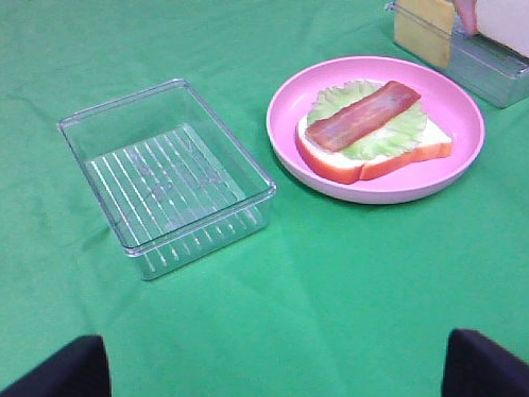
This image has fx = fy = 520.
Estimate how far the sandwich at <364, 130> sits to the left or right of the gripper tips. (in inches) 3.7 to the right
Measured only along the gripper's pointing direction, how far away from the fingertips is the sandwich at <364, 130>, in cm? 40.5
